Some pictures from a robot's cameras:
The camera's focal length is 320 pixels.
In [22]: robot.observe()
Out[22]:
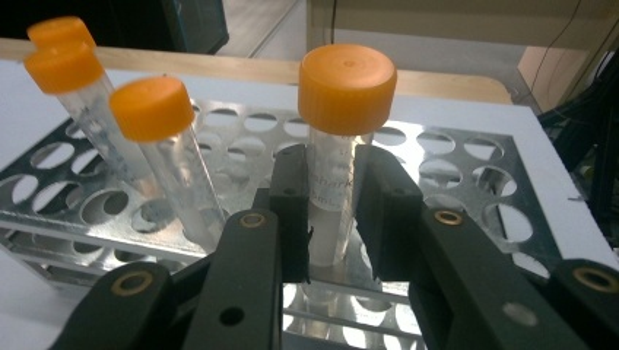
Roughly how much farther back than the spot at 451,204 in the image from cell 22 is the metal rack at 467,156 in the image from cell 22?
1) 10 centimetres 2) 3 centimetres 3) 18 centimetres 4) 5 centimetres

2) 3 centimetres

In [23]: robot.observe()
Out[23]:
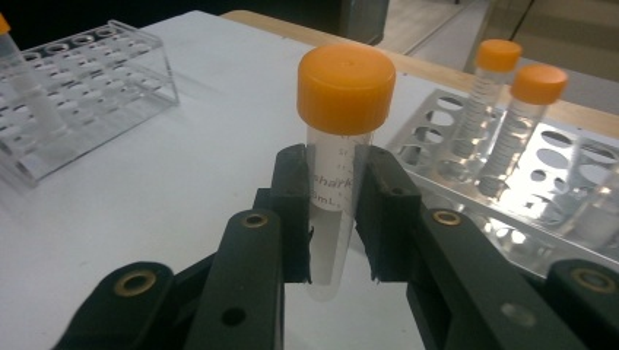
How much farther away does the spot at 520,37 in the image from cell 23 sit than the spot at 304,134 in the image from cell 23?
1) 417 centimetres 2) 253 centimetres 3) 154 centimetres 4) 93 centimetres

4) 93 centimetres

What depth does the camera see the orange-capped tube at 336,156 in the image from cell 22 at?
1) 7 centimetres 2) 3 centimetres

1) 7 centimetres

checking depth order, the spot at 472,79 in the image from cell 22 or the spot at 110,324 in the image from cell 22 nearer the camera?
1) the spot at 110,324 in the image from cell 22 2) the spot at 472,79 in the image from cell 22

1) the spot at 110,324 in the image from cell 22

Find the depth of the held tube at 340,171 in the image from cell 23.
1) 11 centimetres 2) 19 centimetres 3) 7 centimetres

3) 7 centimetres

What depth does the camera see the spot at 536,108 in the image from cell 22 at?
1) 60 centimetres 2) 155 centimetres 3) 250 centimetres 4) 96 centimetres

2) 155 centimetres

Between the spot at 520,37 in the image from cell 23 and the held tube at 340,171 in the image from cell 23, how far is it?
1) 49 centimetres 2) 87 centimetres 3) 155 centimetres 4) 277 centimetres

3) 155 centimetres

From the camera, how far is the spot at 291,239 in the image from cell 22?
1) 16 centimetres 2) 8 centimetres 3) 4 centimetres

2) 8 centimetres

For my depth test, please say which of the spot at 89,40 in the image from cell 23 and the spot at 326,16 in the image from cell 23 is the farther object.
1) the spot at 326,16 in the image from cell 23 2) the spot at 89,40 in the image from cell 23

1) the spot at 326,16 in the image from cell 23

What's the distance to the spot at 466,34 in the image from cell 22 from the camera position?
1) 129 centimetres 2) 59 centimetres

1) 129 centimetres

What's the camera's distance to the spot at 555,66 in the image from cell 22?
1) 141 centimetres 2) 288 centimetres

1) 141 centimetres

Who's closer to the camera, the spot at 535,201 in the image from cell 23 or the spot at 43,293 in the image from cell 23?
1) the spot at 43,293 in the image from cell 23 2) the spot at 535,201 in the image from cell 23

2) the spot at 535,201 in the image from cell 23

